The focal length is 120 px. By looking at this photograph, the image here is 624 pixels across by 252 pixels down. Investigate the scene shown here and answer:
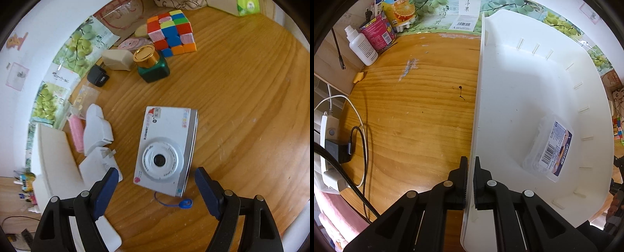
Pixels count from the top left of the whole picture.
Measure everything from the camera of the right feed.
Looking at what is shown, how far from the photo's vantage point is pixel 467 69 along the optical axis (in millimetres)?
186

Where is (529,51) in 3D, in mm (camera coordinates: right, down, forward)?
(129, -166, 188)

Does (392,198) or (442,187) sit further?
(392,198)

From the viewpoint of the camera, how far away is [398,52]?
0.639 feet

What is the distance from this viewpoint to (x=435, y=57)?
0.191m

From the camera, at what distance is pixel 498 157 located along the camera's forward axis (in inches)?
6.05

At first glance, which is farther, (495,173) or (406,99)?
(406,99)

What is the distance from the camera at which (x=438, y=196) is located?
0.061 metres

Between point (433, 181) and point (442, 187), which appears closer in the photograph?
point (442, 187)

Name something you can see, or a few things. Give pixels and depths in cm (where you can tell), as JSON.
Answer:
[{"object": "white bottle", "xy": [362, 46]}, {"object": "wooden table", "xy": [414, 108], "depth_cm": 17.1}, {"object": "power strip", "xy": [329, 125]}, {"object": "white plastic bin", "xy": [527, 81], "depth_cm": 17.9}, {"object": "barcode label", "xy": [549, 149]}]

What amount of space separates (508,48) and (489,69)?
0.079 m

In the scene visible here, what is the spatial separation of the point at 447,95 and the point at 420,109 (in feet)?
0.151

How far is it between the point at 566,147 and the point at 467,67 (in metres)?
0.211

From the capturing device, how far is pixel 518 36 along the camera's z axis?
0.164m

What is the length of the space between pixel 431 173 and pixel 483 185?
0.343 feet

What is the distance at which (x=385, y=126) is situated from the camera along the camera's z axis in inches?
6.46

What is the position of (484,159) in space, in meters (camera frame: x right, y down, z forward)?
(0.021, 0.040, 0.153)

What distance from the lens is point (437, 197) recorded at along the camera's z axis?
60 mm
